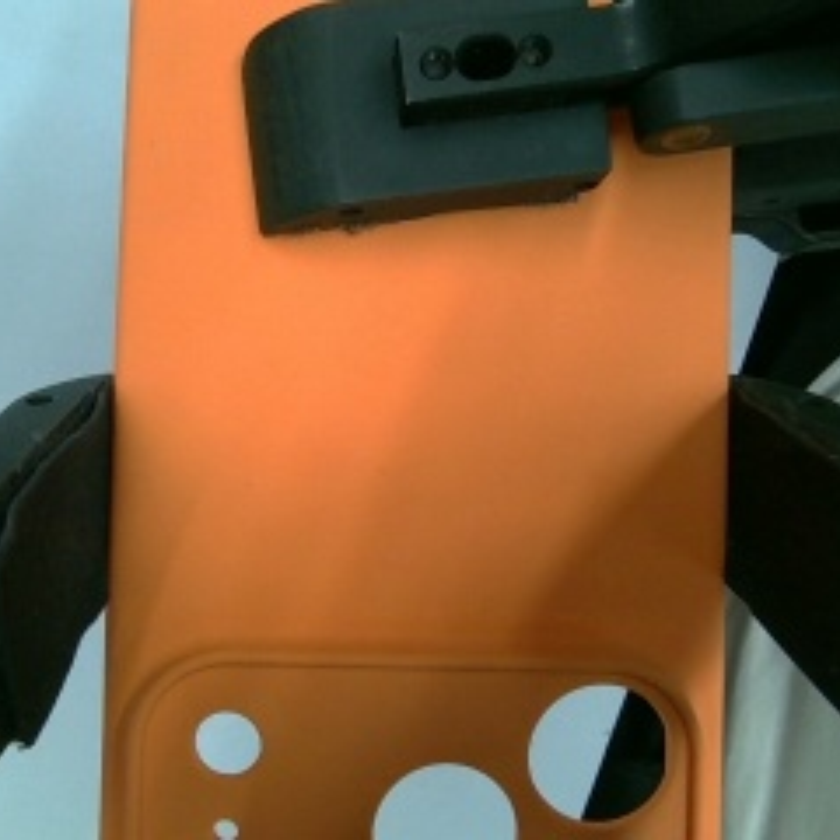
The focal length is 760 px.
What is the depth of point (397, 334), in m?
0.085
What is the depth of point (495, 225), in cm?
8.4
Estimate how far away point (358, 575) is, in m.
0.086
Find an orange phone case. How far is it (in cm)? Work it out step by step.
Location: (421, 425)
Opposite edges: (119, 418), (721, 432)
Size in the image = sqrt((721 - 119)^2 + (432 - 418)^2) = 602 px
Actual size ≈ 6.8 cm
Depth = focal length * actual size / size in the image = 760 * 6.8 / 602 = 8.6 cm
